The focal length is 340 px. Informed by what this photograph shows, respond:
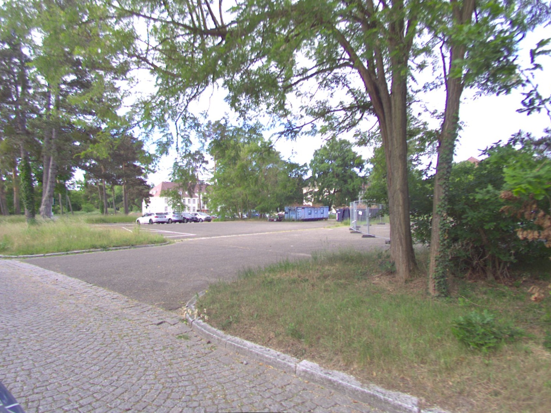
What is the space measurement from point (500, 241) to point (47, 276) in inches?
404

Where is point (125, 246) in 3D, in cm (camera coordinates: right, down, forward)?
(-648, 169, 1454)

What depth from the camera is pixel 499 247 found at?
611 cm

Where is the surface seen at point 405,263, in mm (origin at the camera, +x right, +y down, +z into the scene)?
(2165, 918, 5885)

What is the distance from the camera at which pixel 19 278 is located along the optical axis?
26.1ft

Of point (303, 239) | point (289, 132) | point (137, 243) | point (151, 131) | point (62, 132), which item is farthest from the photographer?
point (62, 132)

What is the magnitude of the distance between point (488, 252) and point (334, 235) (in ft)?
47.9

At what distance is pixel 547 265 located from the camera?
693cm

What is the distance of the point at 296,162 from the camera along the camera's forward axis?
708cm

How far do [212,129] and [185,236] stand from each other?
17337mm

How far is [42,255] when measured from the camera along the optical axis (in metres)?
12.1

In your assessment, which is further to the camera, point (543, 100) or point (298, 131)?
point (298, 131)

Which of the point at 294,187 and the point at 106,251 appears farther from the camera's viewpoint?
the point at 106,251

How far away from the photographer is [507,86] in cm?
283

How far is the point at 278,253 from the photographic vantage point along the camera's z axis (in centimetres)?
1275

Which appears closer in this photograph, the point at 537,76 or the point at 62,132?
the point at 537,76

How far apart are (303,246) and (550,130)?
9.27 metres

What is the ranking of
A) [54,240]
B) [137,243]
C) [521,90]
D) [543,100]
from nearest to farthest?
[521,90] < [543,100] < [54,240] < [137,243]

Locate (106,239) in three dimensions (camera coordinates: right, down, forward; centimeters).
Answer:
(-769, 144, 1519)

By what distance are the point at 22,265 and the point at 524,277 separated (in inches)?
507

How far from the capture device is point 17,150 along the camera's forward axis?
29.7 meters

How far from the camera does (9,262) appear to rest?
11232 millimetres

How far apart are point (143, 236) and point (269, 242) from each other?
20.3 ft
